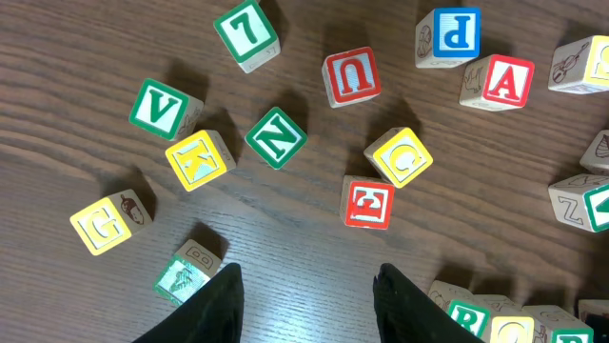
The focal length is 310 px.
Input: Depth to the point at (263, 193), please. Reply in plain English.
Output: Around 9.0 in.
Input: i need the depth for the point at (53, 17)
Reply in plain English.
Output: About 8.3 in.
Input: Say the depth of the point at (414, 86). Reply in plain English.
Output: Estimated at 8.8 in.
